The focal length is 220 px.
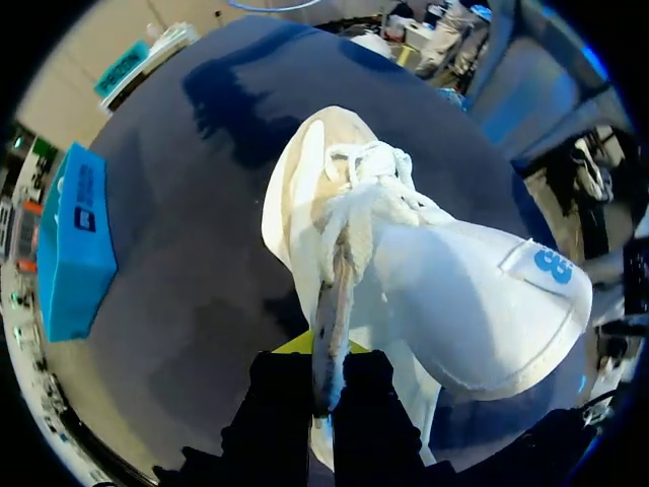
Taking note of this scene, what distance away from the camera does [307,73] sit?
0.932ft

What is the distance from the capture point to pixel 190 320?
0.23 meters

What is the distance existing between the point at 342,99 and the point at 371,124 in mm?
66

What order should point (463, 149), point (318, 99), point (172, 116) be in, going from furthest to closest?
point (172, 116)
point (318, 99)
point (463, 149)

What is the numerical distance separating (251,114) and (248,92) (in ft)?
0.21

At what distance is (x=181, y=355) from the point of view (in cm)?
22.6

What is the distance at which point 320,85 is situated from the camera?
0.906ft

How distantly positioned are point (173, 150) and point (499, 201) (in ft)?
1.73

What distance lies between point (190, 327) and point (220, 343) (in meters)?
0.05

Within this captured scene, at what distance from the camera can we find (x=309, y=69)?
28.6 cm

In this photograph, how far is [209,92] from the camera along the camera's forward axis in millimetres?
298

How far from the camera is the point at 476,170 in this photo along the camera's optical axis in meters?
0.24

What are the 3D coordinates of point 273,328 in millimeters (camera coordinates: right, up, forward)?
(-56, -90, 226)

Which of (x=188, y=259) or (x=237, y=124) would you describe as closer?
(x=188, y=259)

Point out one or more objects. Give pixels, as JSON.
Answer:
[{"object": "shoe", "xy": [446, 295]}, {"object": "teal box", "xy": [77, 237]}]

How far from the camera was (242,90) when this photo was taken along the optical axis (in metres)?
0.29

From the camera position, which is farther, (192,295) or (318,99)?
(318,99)

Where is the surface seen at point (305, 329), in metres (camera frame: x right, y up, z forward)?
(-0.019, -0.088, 0.222)
